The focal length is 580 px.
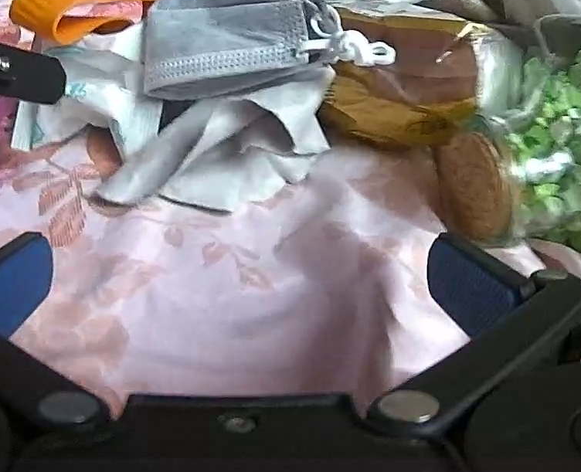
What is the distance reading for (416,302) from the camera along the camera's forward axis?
0.220 m

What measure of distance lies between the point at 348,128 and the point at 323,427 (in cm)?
22.6

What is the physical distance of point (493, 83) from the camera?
9.70 inches

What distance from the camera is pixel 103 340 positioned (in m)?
0.222

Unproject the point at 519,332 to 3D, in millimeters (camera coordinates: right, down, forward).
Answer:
(33, 15, 78)

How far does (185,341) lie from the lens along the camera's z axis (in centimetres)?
22.0

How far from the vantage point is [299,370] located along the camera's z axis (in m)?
0.206

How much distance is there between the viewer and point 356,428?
2.46 inches

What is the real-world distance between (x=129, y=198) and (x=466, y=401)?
0.218 metres

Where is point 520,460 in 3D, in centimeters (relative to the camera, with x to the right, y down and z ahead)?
(2.4, 2.4, 5.3)

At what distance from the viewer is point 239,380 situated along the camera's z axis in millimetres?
204

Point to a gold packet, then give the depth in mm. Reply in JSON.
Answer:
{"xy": [409, 93], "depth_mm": 257}

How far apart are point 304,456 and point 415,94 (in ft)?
0.733

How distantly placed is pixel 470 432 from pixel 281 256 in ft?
0.617

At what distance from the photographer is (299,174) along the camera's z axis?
263 mm
